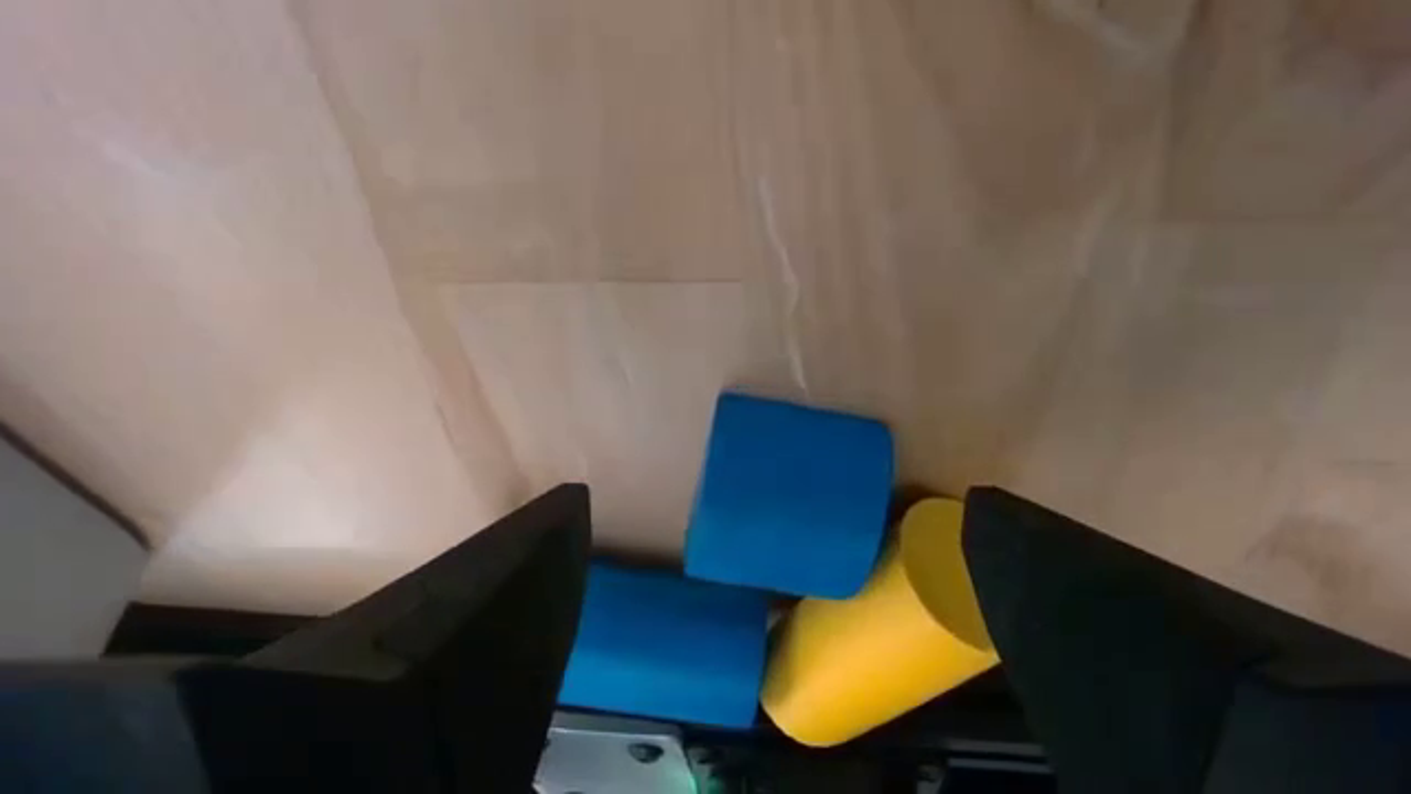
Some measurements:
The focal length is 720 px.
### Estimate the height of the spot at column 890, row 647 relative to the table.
1.1 inches

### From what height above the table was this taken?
3.3 inches

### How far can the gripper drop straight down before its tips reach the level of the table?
0.9 inches

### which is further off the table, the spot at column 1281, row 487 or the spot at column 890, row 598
the spot at column 890, row 598

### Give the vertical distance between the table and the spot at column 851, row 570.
0.9 inches

